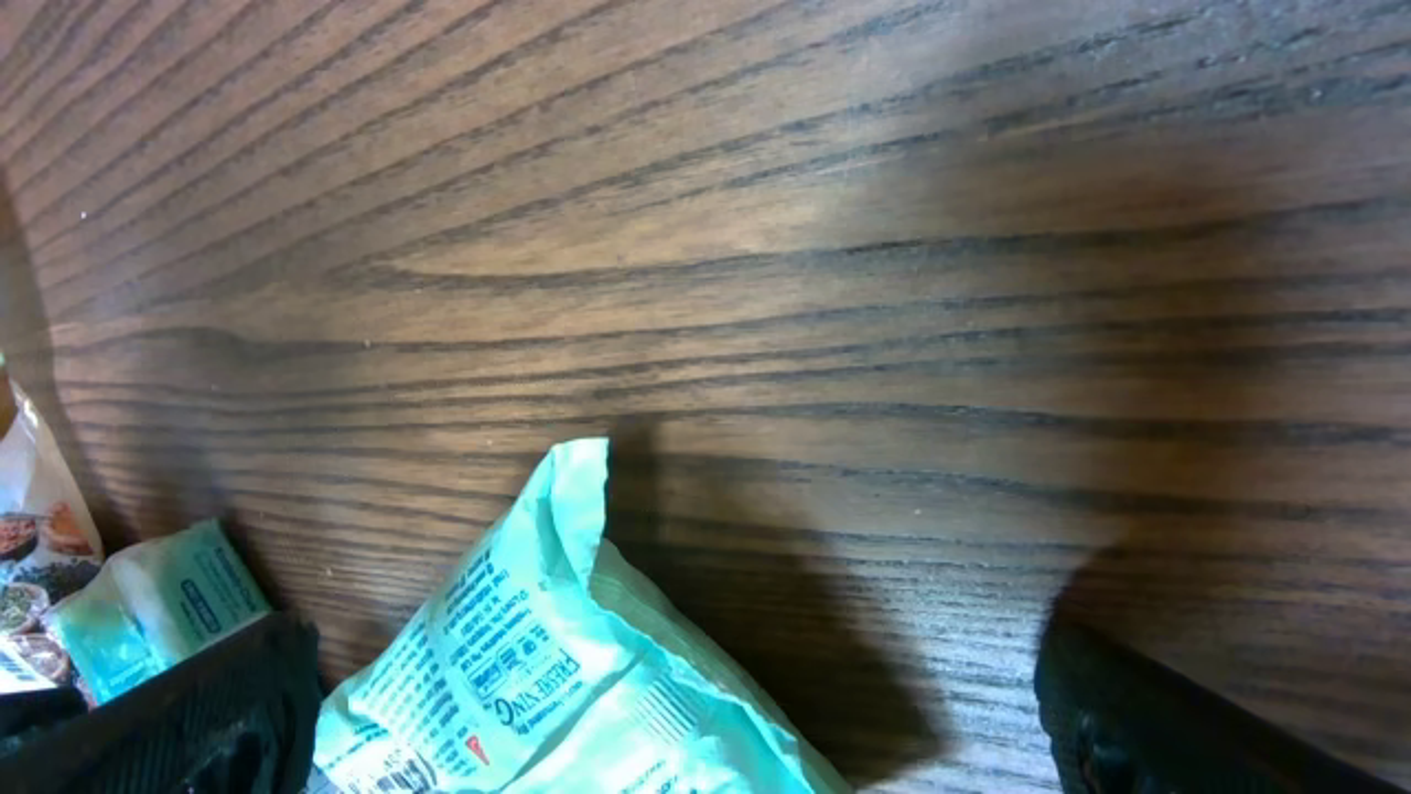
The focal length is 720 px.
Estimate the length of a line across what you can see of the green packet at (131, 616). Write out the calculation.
Physical size ≈ 5.0 cm
Opposite edges: (70, 652), (236, 557)
Apparent size = sqrt((236 - 70)^2 + (652 - 557)^2) = 191 px
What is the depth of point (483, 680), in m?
0.108
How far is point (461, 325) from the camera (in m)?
0.128
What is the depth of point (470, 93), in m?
0.114
